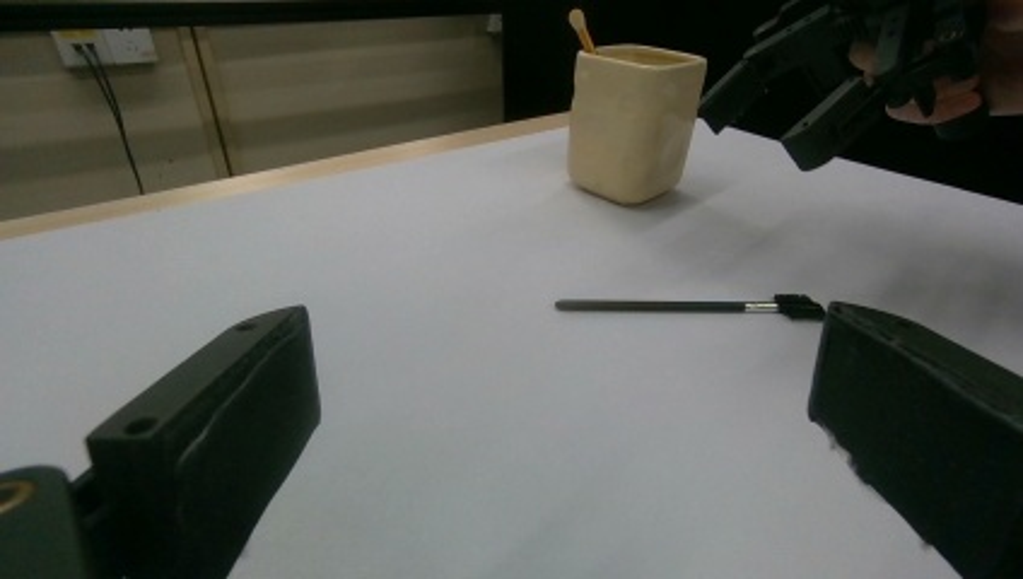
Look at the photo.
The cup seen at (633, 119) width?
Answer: 3.9 in
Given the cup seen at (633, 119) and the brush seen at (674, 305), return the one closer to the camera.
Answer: The brush
